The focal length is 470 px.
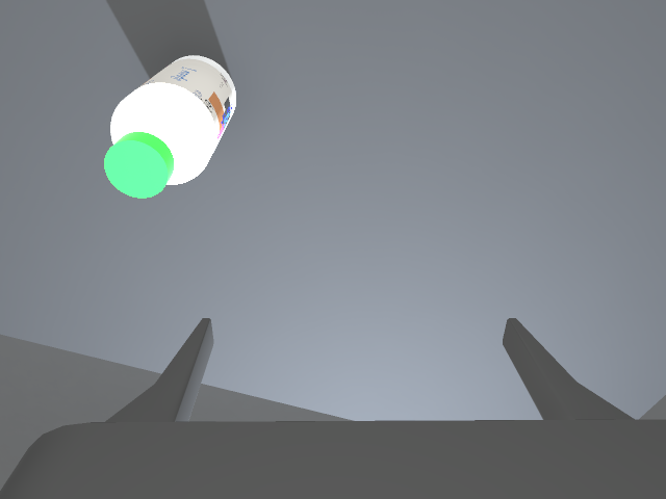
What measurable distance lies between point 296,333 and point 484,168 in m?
0.24

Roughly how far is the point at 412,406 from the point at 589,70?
0.39m

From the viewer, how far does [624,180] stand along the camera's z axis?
0.41 m

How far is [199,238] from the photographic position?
1.393ft

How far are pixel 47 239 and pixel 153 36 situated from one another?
8.17 inches

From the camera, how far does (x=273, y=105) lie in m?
0.36

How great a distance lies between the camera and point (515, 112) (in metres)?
0.38

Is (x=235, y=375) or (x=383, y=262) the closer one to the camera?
(x=383, y=262)

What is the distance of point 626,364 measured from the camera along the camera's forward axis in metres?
0.53

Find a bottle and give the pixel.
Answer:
(170, 127)

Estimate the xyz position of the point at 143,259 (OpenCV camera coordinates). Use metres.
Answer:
(-0.175, 0.009, 0.434)

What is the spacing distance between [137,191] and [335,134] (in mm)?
186

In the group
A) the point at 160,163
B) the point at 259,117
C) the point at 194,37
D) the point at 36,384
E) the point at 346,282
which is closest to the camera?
the point at 160,163

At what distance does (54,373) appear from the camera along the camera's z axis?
1682 millimetres

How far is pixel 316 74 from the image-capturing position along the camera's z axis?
0.35 meters

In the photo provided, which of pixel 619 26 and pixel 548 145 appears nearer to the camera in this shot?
pixel 619 26

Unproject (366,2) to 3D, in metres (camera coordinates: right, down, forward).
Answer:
(0.024, -0.174, 0.331)

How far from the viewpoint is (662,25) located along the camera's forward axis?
1.137ft
